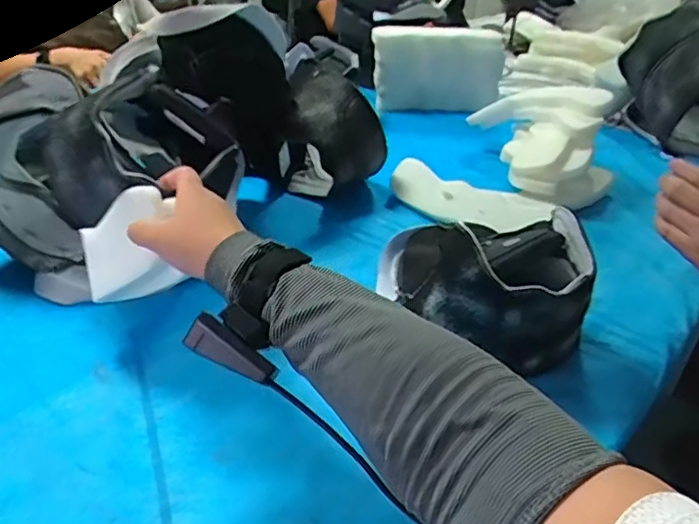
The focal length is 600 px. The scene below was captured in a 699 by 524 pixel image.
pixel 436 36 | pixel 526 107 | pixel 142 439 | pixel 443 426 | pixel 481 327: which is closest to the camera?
pixel 443 426

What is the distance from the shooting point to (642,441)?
3.559 feet

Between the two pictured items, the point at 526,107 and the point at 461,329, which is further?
the point at 526,107

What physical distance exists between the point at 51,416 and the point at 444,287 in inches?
15.21

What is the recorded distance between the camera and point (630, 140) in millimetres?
1223

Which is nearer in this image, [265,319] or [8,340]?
[265,319]

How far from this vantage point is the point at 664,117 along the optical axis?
70.0 cm

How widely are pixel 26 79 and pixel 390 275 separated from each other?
1.959 feet

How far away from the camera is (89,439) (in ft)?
1.666

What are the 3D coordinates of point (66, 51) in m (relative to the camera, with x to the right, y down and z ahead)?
(-0.692, -0.517, 1.465)

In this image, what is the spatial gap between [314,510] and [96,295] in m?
0.295

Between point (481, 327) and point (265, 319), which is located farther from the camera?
point (481, 327)

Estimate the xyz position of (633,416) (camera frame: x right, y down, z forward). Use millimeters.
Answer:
(280, 152, 589)

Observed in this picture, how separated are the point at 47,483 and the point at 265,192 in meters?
0.524

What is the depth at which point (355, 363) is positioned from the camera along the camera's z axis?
38.3 centimetres

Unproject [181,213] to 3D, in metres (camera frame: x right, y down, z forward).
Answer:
(-0.137, -0.040, 0.488)

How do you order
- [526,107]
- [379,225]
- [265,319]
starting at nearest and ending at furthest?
[265,319], [379,225], [526,107]

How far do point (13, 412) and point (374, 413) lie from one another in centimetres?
34.8

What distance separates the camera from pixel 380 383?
14.64 inches

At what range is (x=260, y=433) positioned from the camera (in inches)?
20.79

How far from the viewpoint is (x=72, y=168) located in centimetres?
56.5

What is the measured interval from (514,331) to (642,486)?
300 mm

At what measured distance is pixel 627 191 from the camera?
3.295 feet
